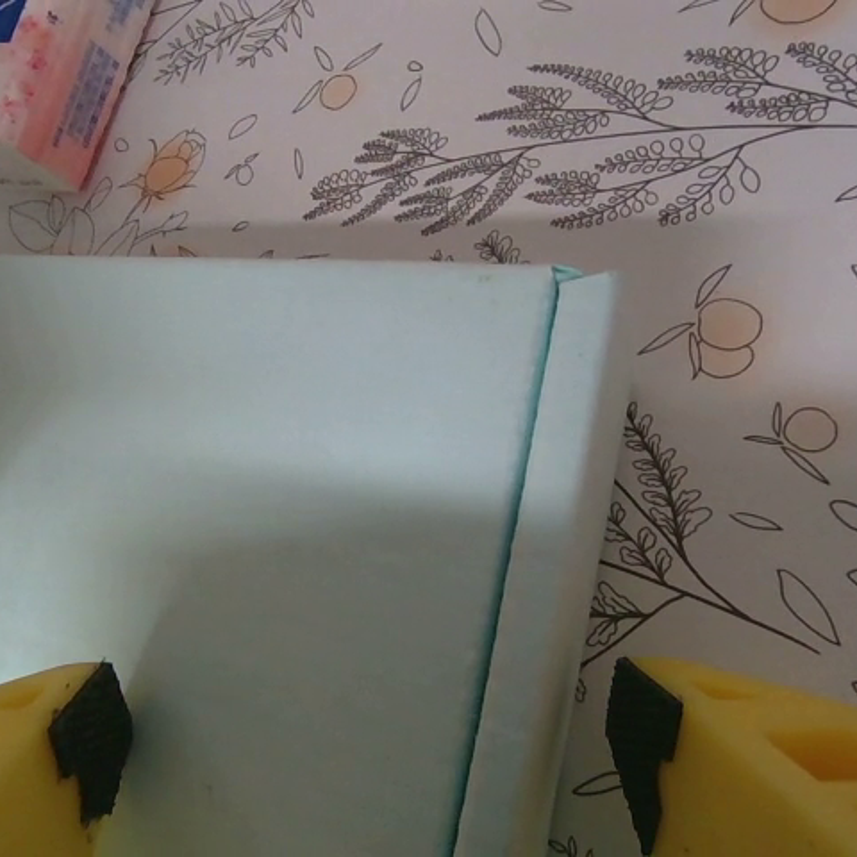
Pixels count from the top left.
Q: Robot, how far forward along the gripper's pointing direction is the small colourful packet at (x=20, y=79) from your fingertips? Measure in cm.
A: 11.6 cm
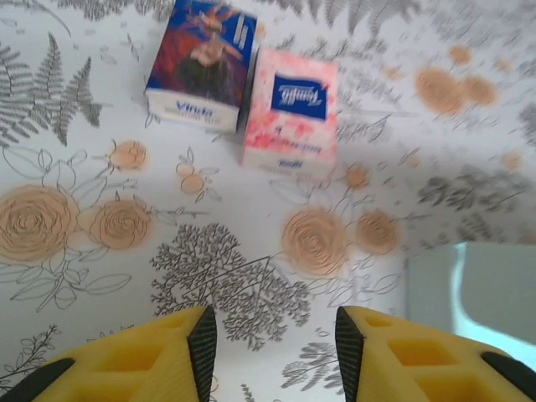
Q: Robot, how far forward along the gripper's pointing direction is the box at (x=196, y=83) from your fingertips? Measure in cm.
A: 11.7 cm
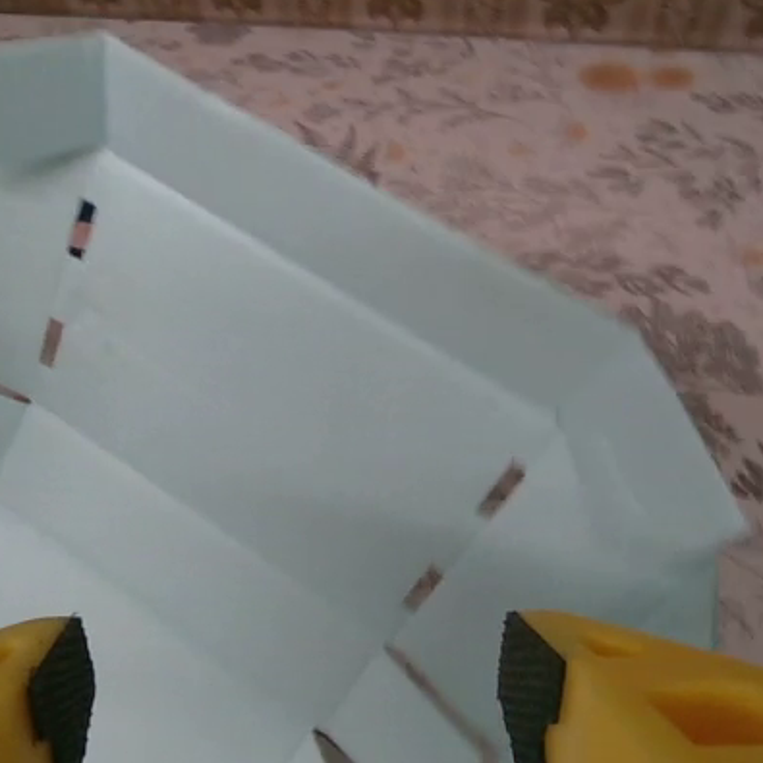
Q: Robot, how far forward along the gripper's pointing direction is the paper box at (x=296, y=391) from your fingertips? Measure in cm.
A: 12.4 cm
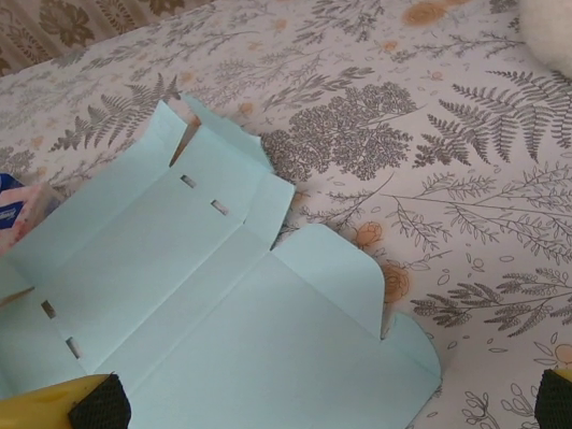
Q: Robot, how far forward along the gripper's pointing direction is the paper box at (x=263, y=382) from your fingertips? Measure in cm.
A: 12.0 cm
